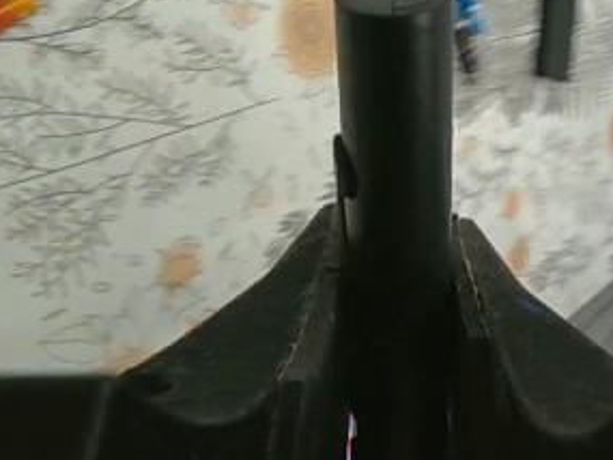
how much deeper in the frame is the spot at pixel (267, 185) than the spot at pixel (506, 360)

28cm

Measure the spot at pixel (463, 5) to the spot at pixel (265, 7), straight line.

14cm

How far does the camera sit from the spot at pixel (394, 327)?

11cm

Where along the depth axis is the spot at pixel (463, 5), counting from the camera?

44cm

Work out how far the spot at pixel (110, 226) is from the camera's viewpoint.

31cm

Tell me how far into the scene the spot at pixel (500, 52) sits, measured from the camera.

48cm

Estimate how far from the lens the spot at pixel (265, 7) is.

34cm

